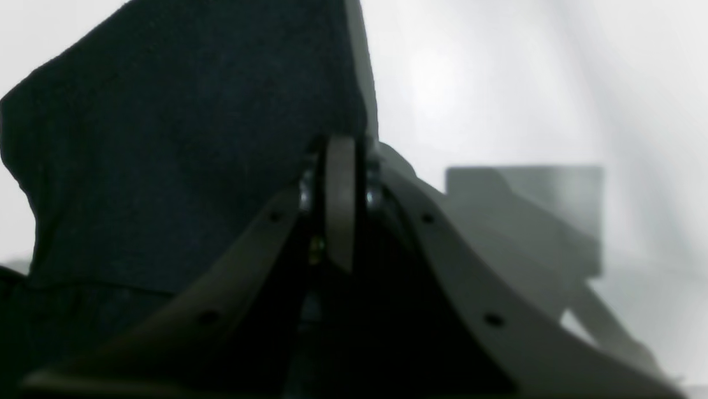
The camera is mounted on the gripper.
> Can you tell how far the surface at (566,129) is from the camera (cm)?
Its depth is about 10.4 cm.
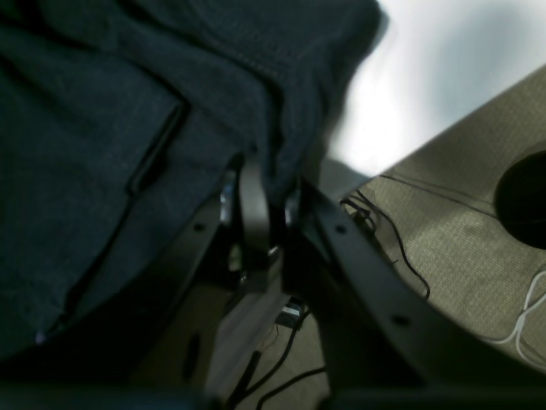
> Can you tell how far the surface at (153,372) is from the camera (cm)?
Its depth is about 5.1 cm.
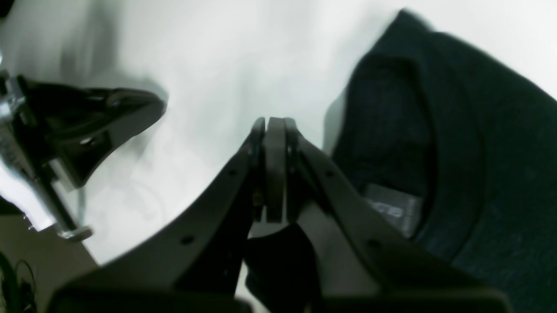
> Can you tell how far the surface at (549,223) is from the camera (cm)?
Its depth is about 13.5 cm.
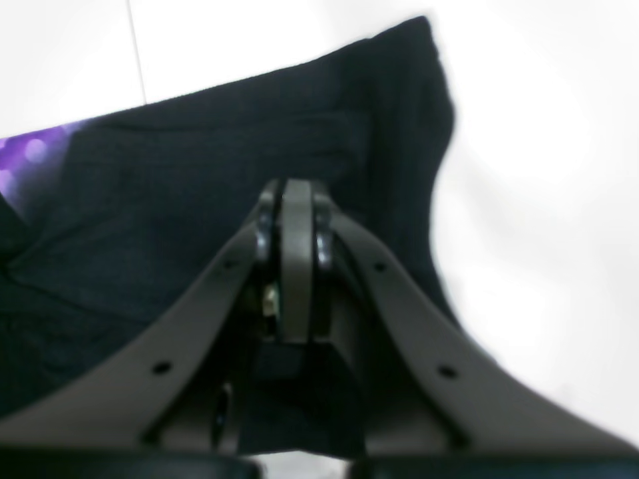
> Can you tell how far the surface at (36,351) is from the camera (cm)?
Its depth is about 18.8 cm.
